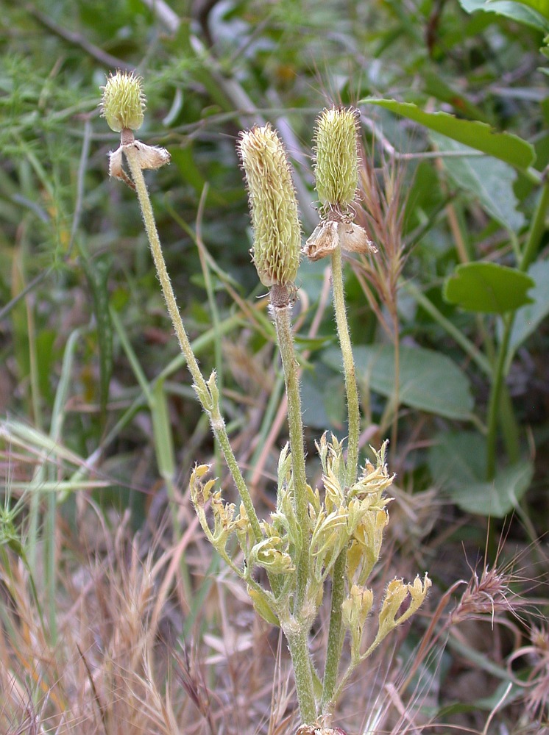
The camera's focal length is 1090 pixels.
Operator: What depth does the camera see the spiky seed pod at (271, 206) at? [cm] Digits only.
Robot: 23.8
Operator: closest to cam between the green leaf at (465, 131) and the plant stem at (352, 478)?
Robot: plant stem
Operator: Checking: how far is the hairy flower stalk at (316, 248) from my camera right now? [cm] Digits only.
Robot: 25.7
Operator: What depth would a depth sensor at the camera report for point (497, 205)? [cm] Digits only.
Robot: 44.9
